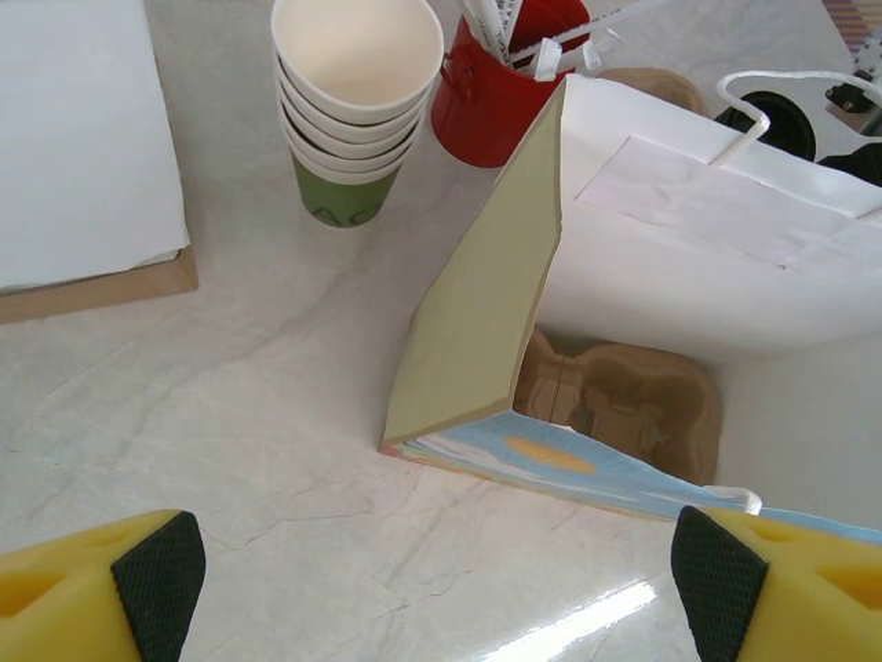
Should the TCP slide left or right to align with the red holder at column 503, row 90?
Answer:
With the gripper as reference, the red holder at column 503, row 90 sits to the right.
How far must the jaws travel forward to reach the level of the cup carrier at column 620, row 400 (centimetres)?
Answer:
The fingertips would draw even with the cup carrier at column 620, row 400 after a forward move of 27 cm.
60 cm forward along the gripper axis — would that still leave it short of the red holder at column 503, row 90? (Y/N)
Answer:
N
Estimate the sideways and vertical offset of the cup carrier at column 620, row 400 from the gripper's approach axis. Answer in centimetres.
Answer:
To center the cup carrier at column 620, row 400 on the tool axis, the gripper moves 14 cm to the right and 15 cm down.
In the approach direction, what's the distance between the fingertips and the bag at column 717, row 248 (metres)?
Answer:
Along the tool axis, the bag at column 717, row 248 sits beyond the tool tip by 0.17 m.
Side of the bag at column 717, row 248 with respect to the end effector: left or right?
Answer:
To reach the bag at column 717, row 248, the hand has to go right.
